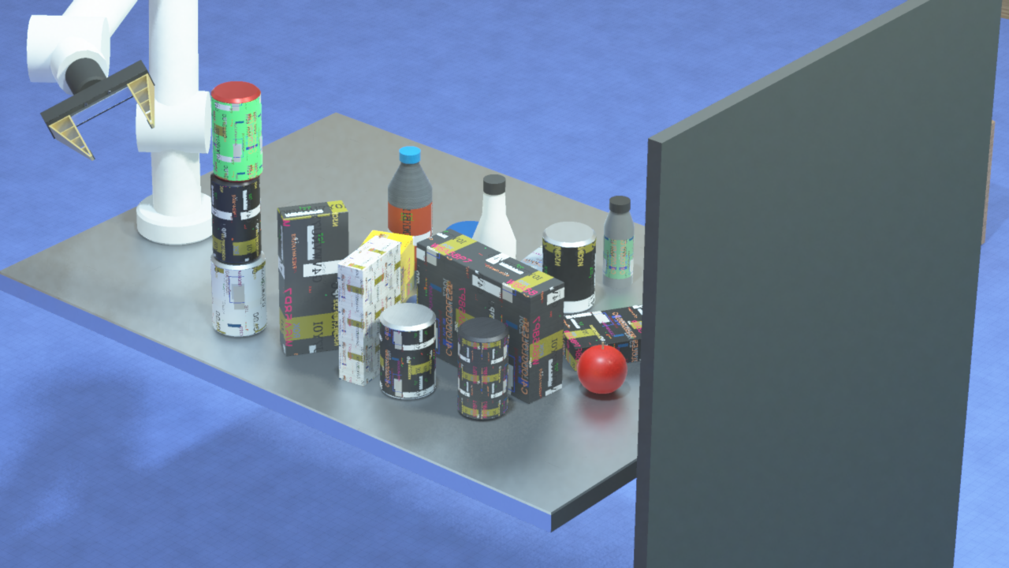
> Tell me the distance from the viewpoint to the box at [500, 294].
14.4 feet
> If I'm looking through this camera, how far away is the surface at [785, 72]?
13.1 feet
> What's the as-the-crow-flies distance from the box at [500, 294] to the can at [407, 351]?
0.5 feet
> What's the camera's distance to the can at [407, 351]?
14.4 feet
> Looking at this photo, what's the depth of the surface at [145, 157]?
21.8 feet
> Say the depth of the surface at [916, 198].
14.2 feet
> Give me the depth of the surface at [679, 332].
13.1 feet
